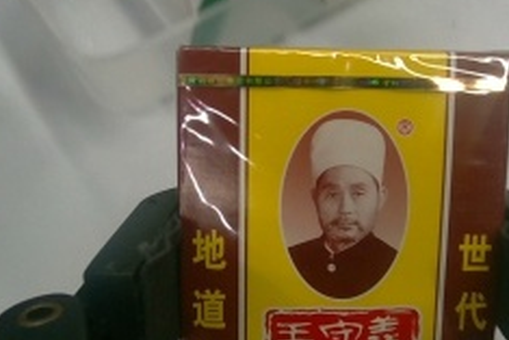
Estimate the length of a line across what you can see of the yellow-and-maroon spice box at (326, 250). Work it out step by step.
True size ~ 5.6 cm
Edge pixels: (183, 250), (494, 250)
Apparent size = 494 - 183 = 311 px
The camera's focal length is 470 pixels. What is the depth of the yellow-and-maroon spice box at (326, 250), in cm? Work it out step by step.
Distance from the camera = focal length * true size / apparent size = 470 * 5.6 / 311 = 8.5 cm
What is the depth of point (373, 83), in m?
0.080
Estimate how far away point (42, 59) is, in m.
0.280
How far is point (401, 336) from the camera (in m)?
0.085
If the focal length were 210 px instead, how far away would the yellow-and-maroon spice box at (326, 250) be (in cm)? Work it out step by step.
Distance from the camera = focal length * true size / apparent size = 210 * 5.6 / 311 = 3.8 cm
